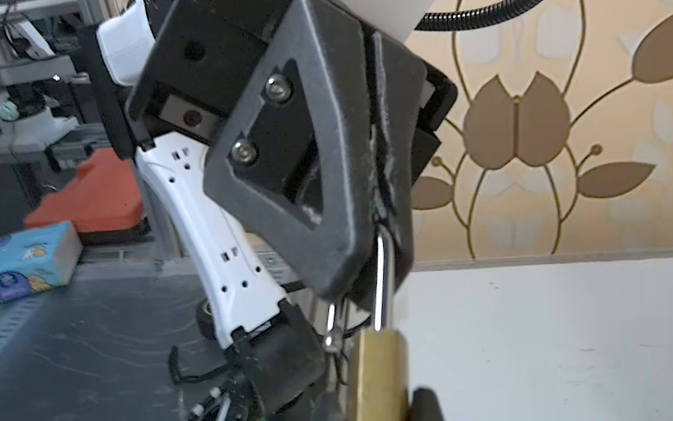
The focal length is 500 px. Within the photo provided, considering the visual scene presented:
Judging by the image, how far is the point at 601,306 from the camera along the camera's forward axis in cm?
63.8

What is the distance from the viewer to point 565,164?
0.713 m

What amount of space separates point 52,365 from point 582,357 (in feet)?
2.155

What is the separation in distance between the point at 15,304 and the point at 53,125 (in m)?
0.635

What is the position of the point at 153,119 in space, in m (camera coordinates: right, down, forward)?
(-0.060, -0.029, 0.169)

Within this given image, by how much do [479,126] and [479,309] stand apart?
0.238m

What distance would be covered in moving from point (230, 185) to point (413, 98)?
0.192 feet

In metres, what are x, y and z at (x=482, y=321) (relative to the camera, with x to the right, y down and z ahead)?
(0.191, 0.130, 0.650)

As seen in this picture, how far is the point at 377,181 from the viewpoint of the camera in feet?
0.368

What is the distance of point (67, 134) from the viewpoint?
1.313m

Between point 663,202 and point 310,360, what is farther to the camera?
point 663,202

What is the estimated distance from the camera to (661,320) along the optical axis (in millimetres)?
603

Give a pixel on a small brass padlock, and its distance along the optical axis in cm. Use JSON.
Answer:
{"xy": [376, 411], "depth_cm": 8.7}

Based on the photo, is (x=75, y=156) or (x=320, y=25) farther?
(x=75, y=156)

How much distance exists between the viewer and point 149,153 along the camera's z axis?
0.480 m

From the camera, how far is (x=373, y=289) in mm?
100

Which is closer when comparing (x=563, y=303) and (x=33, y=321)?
(x=563, y=303)

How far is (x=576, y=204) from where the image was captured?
74.5 cm
